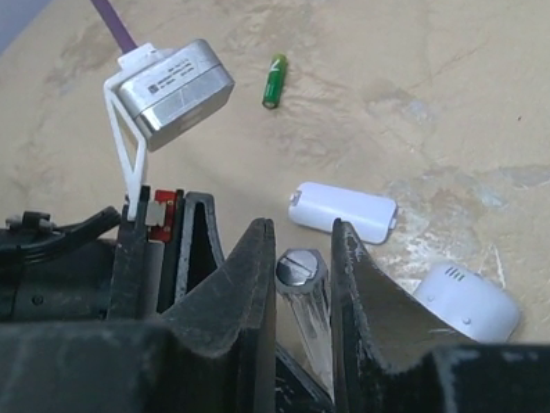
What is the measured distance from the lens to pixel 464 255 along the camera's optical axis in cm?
26.7

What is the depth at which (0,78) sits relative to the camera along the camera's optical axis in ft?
1.902

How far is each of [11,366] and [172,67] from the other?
18.6cm

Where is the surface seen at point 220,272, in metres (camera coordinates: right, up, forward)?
(-0.010, -0.012, 0.106)

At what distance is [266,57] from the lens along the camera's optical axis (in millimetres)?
406

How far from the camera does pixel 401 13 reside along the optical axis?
0.365 meters

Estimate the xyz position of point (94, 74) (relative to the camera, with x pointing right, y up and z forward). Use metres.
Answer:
(-0.164, 0.121, 0.500)

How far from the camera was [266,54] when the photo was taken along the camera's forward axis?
1.334 feet

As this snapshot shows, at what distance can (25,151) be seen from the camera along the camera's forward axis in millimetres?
488

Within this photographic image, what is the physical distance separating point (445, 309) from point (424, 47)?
0.180 metres

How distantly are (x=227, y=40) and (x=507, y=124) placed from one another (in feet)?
0.785

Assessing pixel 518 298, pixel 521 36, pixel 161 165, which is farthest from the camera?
pixel 161 165

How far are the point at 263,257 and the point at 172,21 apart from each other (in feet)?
1.388

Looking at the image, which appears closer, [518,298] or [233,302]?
[233,302]

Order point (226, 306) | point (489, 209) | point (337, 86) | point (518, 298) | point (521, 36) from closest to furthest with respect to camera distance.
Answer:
1. point (226, 306)
2. point (518, 298)
3. point (489, 209)
4. point (521, 36)
5. point (337, 86)

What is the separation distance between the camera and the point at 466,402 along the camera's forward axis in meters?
0.032

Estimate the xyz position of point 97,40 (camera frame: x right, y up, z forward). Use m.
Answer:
(-0.171, 0.161, 0.528)

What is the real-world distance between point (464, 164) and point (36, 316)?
217mm

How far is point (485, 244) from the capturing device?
266 millimetres

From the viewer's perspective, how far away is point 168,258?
0.209 metres

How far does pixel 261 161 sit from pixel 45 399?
327 millimetres

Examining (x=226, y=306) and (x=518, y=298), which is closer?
(x=226, y=306)

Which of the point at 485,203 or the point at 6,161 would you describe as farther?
the point at 6,161
